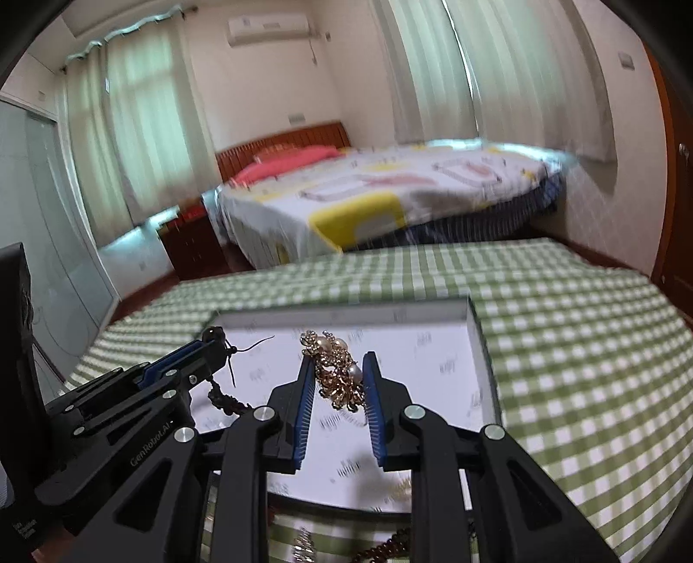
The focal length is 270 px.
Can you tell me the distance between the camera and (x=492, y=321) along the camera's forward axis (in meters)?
0.263

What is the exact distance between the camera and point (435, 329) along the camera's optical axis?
27.3 centimetres

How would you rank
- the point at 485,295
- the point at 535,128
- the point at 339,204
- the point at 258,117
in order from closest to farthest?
the point at 485,295 → the point at 339,204 → the point at 535,128 → the point at 258,117

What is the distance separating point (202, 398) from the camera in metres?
0.259

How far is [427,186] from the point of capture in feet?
2.033

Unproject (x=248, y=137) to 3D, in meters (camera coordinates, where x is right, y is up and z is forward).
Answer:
(-0.852, 1.545, 2.110)

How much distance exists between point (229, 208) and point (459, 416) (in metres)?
1.660

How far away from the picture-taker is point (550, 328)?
22.4 centimetres

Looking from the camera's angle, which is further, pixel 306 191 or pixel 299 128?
pixel 299 128

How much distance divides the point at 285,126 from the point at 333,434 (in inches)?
109.94

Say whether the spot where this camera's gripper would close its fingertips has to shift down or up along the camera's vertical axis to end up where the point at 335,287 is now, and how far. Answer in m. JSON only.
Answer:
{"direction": "up", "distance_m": 0.052}

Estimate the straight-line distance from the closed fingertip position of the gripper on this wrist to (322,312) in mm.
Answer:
186

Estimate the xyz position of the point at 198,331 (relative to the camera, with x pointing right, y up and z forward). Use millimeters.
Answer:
(-224, -54, 383)

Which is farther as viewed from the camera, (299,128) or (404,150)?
(299,128)

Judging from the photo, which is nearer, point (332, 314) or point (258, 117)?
point (332, 314)

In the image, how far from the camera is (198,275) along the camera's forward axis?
2027 millimetres

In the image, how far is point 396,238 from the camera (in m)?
0.586

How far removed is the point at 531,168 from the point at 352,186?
0.905m

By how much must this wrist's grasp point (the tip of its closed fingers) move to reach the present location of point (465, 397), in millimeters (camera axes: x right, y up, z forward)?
(108, -49, 67)

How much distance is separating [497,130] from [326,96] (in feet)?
6.416

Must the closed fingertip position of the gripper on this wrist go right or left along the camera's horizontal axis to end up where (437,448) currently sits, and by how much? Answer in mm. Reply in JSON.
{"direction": "right", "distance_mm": 25}

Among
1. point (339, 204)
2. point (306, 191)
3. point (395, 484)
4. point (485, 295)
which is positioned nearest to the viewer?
point (395, 484)

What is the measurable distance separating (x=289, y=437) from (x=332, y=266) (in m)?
0.420

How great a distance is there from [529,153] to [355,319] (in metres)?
1.522

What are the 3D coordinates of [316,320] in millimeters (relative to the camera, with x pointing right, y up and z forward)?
(-26, -27, 320)

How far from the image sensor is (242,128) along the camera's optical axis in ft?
6.701

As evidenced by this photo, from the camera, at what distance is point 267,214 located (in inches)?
28.60
